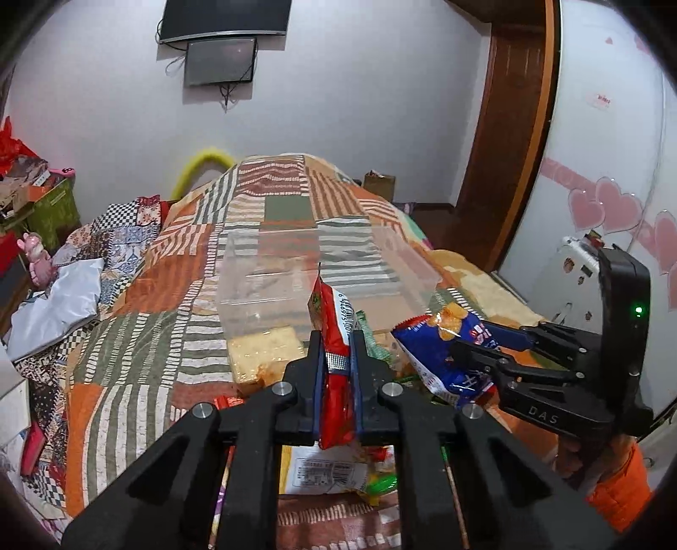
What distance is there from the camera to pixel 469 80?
1.60 m

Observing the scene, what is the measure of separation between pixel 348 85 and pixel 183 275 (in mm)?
1594

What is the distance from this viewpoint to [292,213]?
56.7 centimetres

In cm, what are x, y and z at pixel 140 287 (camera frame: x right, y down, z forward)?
(-35.8, 2.5, 36.7)

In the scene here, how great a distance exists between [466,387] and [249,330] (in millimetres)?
217

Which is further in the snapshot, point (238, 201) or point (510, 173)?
point (510, 173)

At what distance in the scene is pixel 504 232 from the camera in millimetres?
1254

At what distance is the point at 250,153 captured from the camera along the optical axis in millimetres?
1424

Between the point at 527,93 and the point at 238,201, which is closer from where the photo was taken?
the point at 238,201

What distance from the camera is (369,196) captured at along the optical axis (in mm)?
704

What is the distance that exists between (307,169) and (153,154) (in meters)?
1.15

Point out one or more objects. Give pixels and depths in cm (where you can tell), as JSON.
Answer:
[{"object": "wooden door", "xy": [503, 140], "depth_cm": 161.1}, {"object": "clear plastic bin", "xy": [313, 275]}, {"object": "patchwork quilt", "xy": [140, 339], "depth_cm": 25.6}, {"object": "pale cake-like snack", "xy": [267, 351], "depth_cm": 23.7}, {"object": "red snack packet", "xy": [334, 372], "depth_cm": 9.8}]

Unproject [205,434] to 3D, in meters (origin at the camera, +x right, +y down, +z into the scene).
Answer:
(-0.035, 0.042, 0.051)

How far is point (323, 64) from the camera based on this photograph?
4.014 feet

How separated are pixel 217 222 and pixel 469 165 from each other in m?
2.28

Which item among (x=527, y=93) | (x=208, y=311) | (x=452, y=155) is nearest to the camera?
(x=208, y=311)

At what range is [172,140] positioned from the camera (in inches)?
45.14

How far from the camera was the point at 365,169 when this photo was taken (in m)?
1.82
